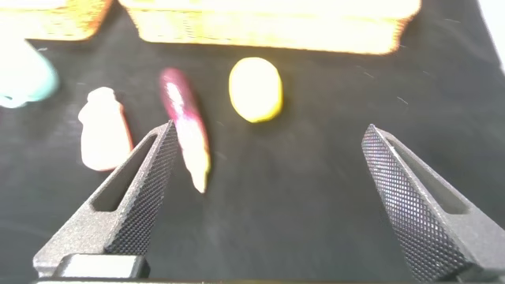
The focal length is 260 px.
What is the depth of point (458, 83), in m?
0.325
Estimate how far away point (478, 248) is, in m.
0.069
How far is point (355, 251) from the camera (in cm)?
26.0
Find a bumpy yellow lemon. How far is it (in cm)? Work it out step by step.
Pixel: (255, 78)
Endpoints: (255, 57), (255, 121)
Size in pixels = 121 - 57 = 64 px
Real size ~ 8.0 cm
Distance from the camera = focal length * real size / size in pixels = 260 * 8.0 / 64 = 32.5 cm
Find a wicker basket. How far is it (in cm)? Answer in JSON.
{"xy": [346, 26], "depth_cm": 33.6}
